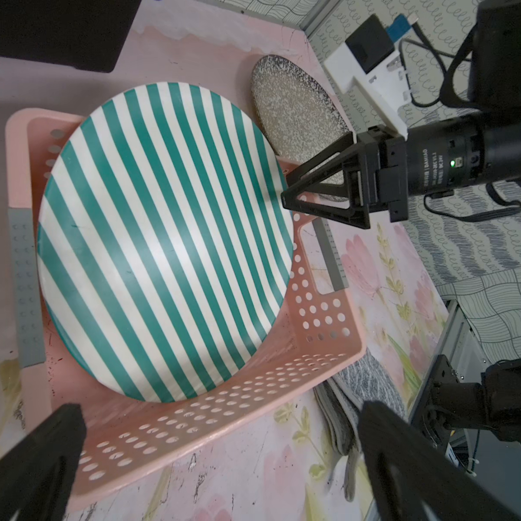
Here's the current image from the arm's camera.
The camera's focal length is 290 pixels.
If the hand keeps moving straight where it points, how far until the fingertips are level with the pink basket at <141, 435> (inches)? 2.5 in
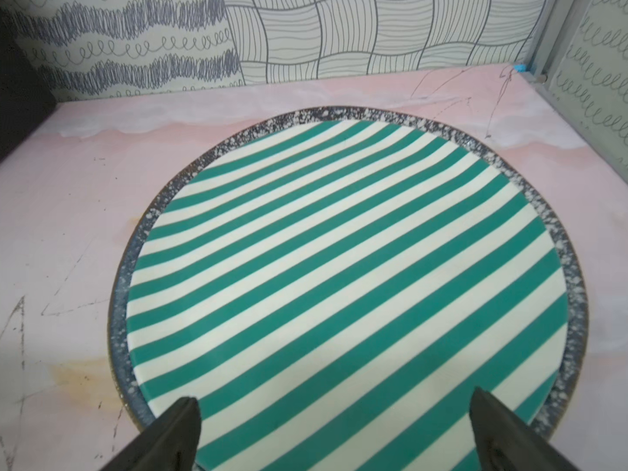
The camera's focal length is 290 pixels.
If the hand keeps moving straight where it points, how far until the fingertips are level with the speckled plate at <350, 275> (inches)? 3.5 in
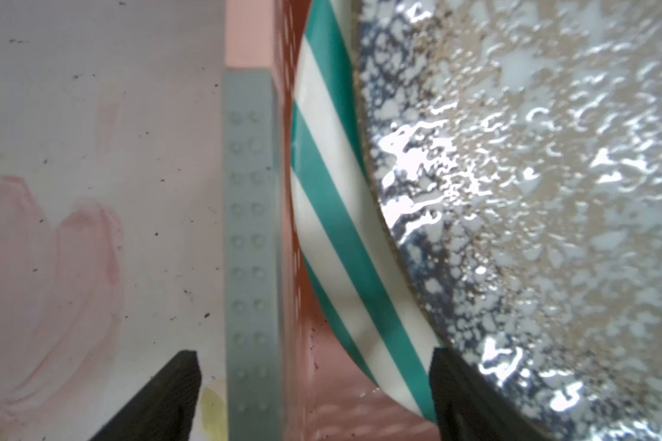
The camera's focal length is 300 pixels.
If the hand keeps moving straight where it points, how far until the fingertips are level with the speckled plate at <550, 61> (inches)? 1.4 in
